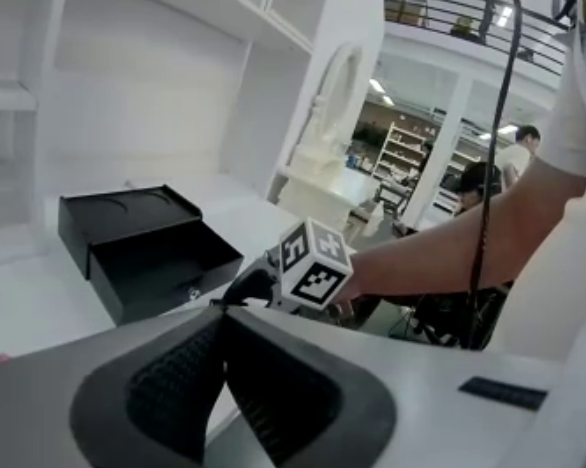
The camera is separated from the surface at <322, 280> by 32.2 centimetres.
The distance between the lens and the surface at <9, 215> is 31.6 centimetres.
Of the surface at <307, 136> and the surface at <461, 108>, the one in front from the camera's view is the surface at <307, 136>.
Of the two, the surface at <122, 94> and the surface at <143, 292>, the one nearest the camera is the surface at <143, 292>.
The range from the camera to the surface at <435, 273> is 34.2 centimetres.
